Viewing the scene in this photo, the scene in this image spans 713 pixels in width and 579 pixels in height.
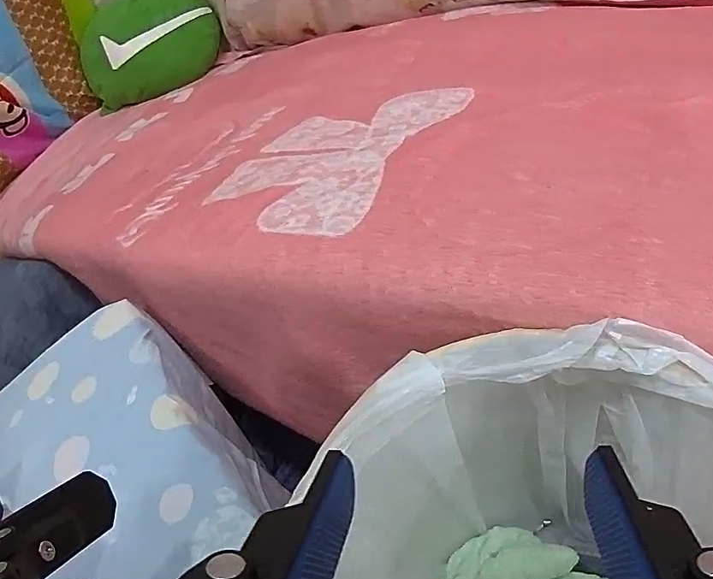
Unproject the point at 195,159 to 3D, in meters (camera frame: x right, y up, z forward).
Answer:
(-0.221, 0.174, 0.679)

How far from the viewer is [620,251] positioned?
301 mm

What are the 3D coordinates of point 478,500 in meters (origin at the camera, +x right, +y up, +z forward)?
(0.090, -0.163, 0.379)

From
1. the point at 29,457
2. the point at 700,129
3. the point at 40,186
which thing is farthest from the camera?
the point at 40,186

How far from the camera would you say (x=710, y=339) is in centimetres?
24.0

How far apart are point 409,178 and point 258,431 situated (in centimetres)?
34.2

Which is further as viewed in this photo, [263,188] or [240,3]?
[240,3]

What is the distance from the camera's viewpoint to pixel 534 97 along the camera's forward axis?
49.2cm

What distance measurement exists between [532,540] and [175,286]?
40.2cm

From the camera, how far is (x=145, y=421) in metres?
0.392

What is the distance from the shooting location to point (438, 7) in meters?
0.888

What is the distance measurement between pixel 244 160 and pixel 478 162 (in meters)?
0.291

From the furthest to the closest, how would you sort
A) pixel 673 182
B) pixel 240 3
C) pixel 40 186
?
pixel 240 3 → pixel 40 186 → pixel 673 182

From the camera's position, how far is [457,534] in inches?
15.29

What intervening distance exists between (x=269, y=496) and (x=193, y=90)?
0.872 m

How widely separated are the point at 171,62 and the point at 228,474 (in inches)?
42.46

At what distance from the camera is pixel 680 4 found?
623 mm

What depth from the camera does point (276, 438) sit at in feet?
1.942

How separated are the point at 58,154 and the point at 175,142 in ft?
1.546

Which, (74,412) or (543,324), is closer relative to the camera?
(543,324)

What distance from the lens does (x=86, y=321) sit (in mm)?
560

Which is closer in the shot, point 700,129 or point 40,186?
point 700,129

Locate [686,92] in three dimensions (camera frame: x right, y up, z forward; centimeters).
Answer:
(30.7, 20.1, 41.6)
